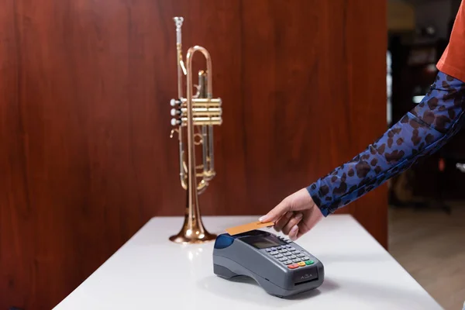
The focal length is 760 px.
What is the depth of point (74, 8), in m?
1.759
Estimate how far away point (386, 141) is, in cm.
120.8
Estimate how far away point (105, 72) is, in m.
1.773
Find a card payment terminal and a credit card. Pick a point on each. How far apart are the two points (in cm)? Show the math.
Card payment terminal: at (267, 262), depth ~ 118.8 cm
Credit card: at (248, 227), depth ~ 129.8 cm
Offset in the image plane ~ 5.2 cm
Depth offset = 129.8 - 118.8 = 11.0 cm
Distance = sqrt(offset in the image plane**2 + depth offset**2) = sqrt(5.2**2 + 11.0**2) = 12.2 cm
